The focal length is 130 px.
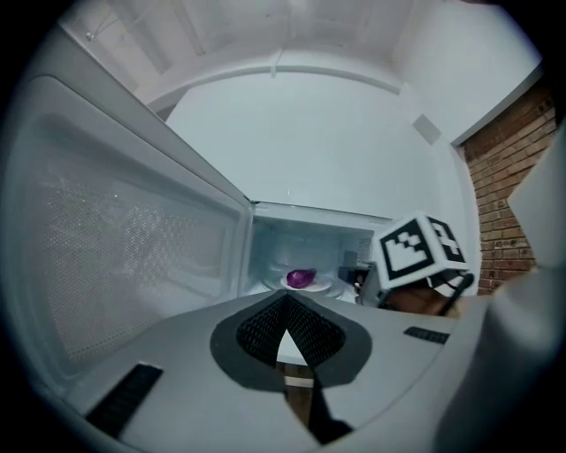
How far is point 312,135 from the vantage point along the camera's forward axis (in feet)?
2.225

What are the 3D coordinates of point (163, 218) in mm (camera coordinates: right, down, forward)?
(-108, -6, 95)

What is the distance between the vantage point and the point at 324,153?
0.657 meters

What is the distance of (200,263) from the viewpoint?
0.499 feet

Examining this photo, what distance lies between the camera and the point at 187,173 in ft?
0.362

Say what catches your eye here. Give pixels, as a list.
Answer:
- eggplant (301, 278)

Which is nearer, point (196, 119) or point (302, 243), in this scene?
point (302, 243)

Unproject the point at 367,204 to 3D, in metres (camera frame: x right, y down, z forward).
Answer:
(0.416, -0.103, 0.601)

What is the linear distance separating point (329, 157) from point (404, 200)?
0.487 m

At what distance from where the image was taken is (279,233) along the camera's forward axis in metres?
0.521

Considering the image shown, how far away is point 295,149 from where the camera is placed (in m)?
0.670

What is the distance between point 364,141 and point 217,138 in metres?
0.918

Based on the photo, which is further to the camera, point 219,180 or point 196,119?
point 196,119

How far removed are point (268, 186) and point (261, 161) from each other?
157mm

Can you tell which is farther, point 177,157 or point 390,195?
point 390,195

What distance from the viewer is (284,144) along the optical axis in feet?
2.230

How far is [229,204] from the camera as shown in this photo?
0.200m

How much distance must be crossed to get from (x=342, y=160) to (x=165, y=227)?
0.775m
